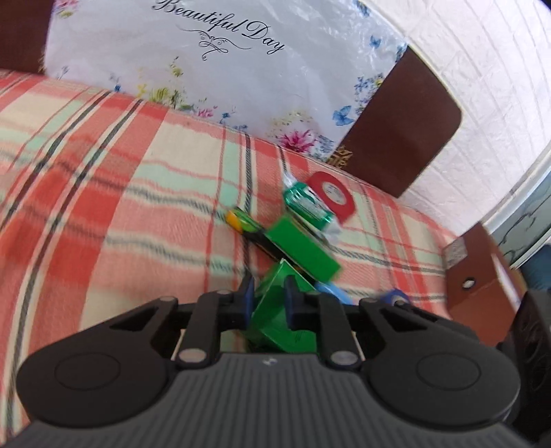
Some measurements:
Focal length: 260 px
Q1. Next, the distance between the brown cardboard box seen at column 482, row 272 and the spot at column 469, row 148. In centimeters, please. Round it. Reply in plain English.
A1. ~31cm

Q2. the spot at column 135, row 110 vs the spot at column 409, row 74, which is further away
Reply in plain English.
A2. That's the spot at column 409, row 74.

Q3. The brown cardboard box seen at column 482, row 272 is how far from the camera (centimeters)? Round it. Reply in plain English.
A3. The brown cardboard box seen at column 482, row 272 sits about 29cm away.

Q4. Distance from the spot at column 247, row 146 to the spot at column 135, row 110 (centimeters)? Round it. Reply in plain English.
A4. I get 14cm.

